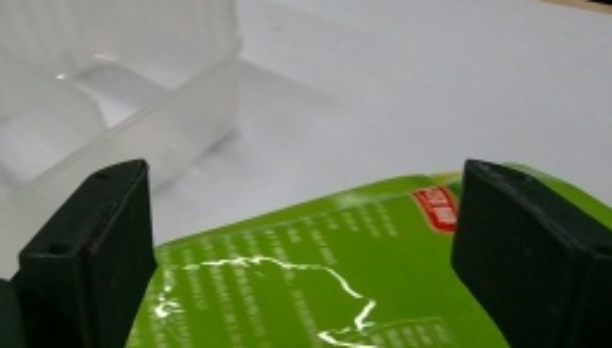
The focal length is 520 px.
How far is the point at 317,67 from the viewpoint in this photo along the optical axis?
0.326m

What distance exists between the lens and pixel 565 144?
0.909 feet

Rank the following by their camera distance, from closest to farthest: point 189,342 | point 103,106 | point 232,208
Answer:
point 189,342
point 232,208
point 103,106

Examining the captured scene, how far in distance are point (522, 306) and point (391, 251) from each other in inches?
3.90

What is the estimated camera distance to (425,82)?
1.034 feet

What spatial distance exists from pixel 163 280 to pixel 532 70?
259 mm

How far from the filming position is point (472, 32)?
0.357m

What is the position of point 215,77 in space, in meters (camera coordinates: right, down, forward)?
(-0.043, -0.045, 0.241)

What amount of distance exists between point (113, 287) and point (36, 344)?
13mm

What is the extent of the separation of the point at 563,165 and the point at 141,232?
235 millimetres

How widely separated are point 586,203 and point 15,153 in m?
0.273

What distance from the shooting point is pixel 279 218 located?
7.60 inches

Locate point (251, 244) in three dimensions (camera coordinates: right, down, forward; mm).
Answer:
(-20, 25, 182)

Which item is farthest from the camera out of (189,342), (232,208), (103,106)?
(103,106)

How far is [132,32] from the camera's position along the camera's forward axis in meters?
0.302

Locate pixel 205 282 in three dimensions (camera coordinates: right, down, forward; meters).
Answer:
(-0.034, 0.036, 0.171)

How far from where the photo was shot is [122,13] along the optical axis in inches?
11.73

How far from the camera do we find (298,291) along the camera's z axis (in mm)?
169

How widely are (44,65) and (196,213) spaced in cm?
14.6

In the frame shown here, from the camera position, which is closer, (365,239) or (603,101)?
(365,239)

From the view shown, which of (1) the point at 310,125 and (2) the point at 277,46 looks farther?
(2) the point at 277,46

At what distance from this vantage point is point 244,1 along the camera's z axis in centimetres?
39.4

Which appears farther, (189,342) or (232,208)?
(232,208)
